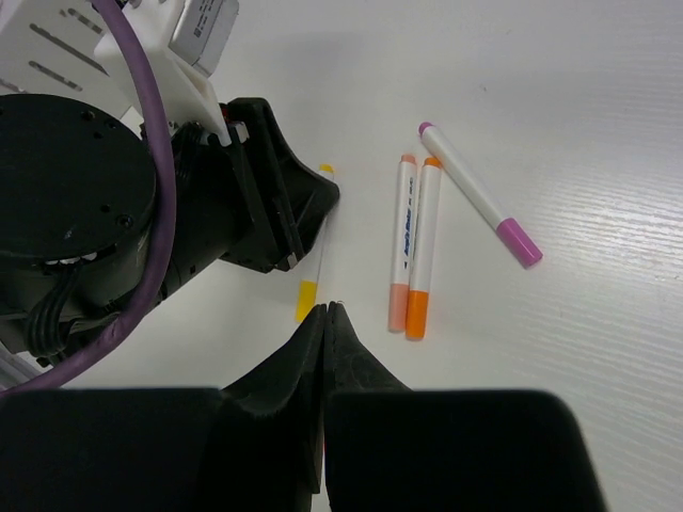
[INFO] est. distance the spot at (553, 264) to the spot at (138, 467) (millimetres): 257
[INFO] point-to-point distance the spot at (193, 237)–the spot at (589, 38) (millimetres): 269
[INFO] sensor-to-spot at (553, 264) distance (millimetres): 247
[INFO] the spot at (428, 178) distance from the spot at (473, 237) (millimetres): 50
[INFO] the spot at (589, 38) camera distance (millimetres): 264
[INFO] the spot at (138, 467) camera distance (millimetres): 30
